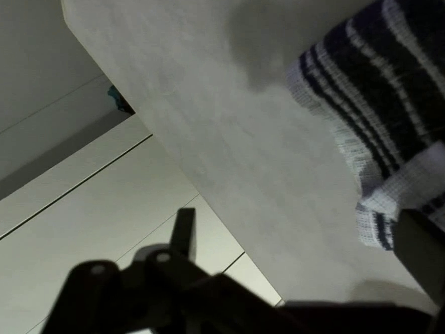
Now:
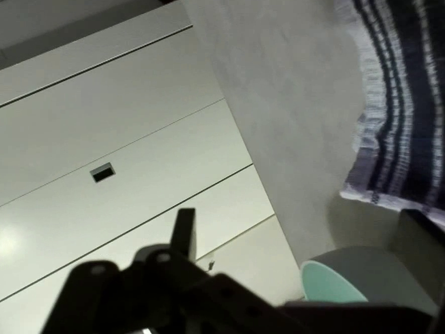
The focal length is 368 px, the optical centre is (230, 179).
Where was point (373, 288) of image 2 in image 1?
out of view
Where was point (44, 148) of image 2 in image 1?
[33, 283]
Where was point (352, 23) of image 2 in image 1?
[317, 108]
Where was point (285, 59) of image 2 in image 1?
[255, 152]
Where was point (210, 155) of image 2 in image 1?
[206, 246]
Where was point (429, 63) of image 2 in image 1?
[421, 135]
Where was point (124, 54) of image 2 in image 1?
[100, 169]
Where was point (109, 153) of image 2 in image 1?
hidden
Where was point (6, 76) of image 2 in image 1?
out of view
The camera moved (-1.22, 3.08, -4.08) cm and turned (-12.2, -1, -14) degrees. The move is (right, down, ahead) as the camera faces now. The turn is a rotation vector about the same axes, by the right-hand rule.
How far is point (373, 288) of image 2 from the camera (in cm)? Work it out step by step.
Match in image 1: out of view, so can't triangulate
Estimated depth ≈ 26.5 cm
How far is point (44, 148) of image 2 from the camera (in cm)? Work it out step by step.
Match in image 1: (33, 283)
Lens distortion: small
Without the rotation = (33, 283) rotated by (12.2, 1, 14) degrees = (36, 155)
Shift in x = 36 - 44 = -8 px, too small to triangulate
Estimated depth ≈ 154.3 cm
